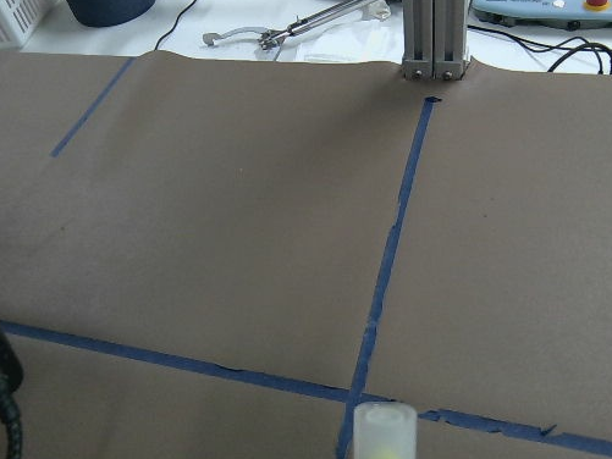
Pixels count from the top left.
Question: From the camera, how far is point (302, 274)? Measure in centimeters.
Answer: About 47.6 cm.

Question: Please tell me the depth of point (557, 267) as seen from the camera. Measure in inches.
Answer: About 17.2 in.

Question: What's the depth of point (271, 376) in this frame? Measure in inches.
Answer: About 16.5 in from the camera.

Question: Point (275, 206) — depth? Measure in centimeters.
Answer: 53.3 cm or so.

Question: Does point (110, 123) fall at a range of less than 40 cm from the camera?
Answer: No.

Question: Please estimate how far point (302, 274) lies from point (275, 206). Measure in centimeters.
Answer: Around 8.5 cm, point to point.

